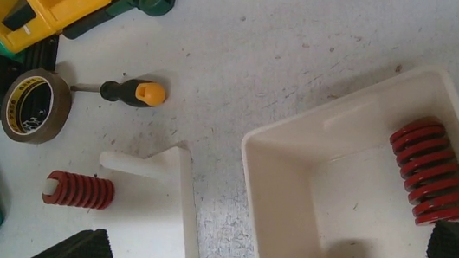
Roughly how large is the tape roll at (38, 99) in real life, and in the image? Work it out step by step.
True size ~ 9.5 cm
Edges: (19, 141), (52, 74)
Size in the image = sqrt((52 - 19)**2 + (141 - 74)**2) = 75 px
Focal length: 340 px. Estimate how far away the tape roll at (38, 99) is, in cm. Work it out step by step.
Distance from the camera = focal length * true size / size in the image = 340 * 9.5 / 75 = 43.1 cm
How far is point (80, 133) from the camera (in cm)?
40.5
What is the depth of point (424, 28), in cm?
22.4
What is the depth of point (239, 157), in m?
0.273
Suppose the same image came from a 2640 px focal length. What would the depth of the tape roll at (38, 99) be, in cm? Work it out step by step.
Distance from the camera = focal length * true size / size in the image = 2640 * 9.5 / 75 = 334.4 cm
